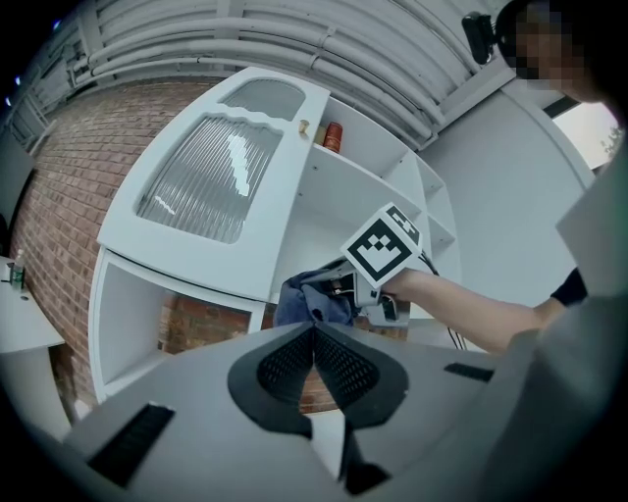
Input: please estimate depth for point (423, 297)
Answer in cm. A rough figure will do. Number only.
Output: 17
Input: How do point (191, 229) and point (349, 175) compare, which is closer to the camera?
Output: point (191, 229)
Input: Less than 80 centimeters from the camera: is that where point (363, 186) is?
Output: Yes.
